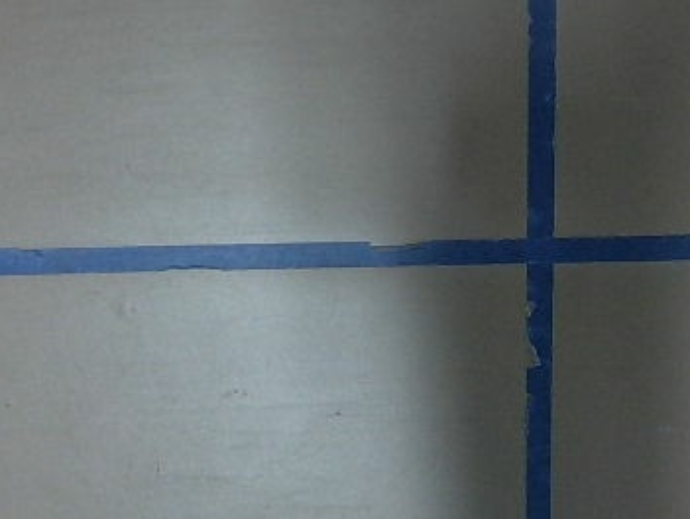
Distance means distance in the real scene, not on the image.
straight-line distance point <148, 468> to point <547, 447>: 6 in
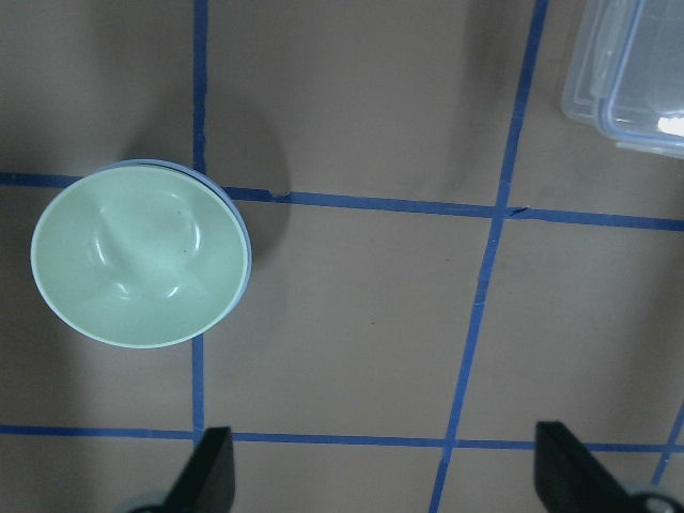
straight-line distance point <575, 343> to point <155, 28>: 17 in
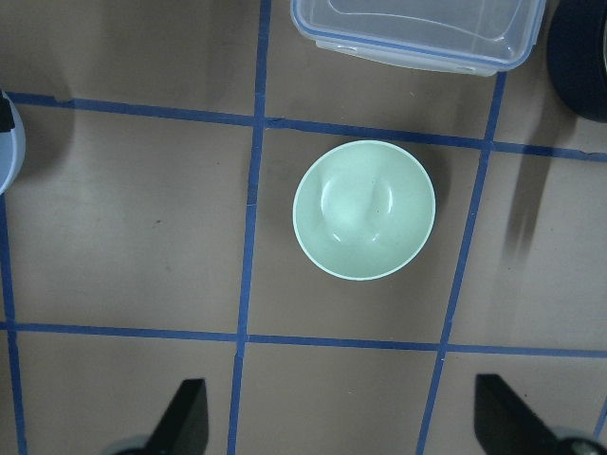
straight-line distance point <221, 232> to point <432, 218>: 8 in
